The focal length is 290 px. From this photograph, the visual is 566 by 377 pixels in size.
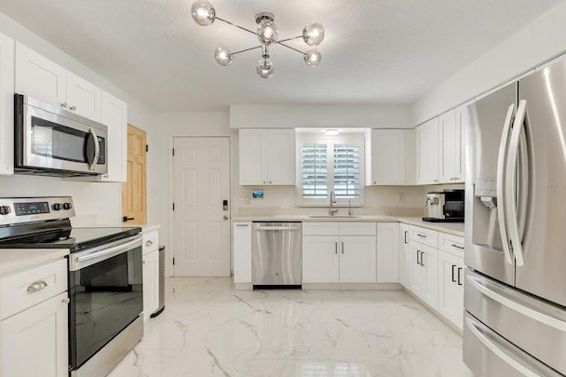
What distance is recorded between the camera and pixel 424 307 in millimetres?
3043

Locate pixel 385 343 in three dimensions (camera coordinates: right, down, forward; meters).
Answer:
(0.82, 1.23, 2.30)

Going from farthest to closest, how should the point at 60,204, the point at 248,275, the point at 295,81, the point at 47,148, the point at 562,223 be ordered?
the point at 248,275 > the point at 295,81 > the point at 60,204 > the point at 47,148 > the point at 562,223

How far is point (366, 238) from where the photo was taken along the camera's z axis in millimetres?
3598

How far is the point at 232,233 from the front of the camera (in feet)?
13.8

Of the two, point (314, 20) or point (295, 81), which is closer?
point (314, 20)

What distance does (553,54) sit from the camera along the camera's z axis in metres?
1.85

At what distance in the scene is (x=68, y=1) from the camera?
5.77ft

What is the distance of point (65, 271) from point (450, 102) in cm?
349

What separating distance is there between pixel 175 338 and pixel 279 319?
3.05 feet

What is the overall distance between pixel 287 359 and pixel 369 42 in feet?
8.05

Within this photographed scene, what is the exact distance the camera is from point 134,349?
2192 millimetres

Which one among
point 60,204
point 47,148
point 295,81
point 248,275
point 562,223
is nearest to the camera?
point 562,223

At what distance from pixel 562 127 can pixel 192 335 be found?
8.91 feet

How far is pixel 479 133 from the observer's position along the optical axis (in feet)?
5.51

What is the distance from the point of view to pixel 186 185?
421 centimetres

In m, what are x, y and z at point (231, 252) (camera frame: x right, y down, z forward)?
(-0.75, 0.93, 4.19)

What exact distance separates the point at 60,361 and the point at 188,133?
3.23 metres

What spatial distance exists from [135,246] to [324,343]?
1664 mm

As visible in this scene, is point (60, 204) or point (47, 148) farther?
point (60, 204)

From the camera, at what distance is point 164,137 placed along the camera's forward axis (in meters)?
4.21

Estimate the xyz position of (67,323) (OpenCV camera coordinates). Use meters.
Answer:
(-1.15, 0.72, 1.53)

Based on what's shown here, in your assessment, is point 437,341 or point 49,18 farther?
point 437,341
